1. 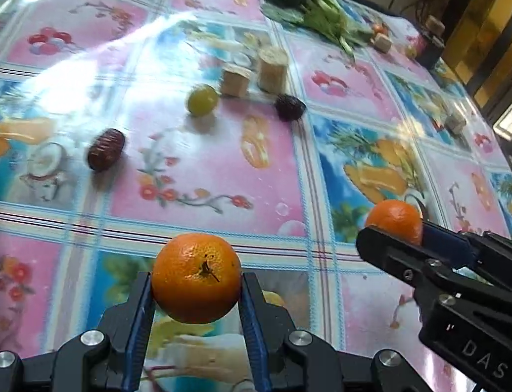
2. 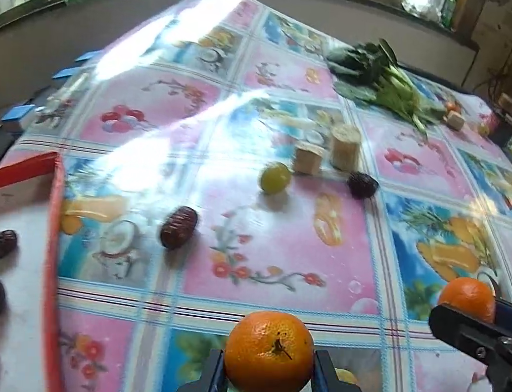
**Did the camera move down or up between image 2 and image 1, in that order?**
Down

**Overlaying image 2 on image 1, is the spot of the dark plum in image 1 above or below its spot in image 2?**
Above

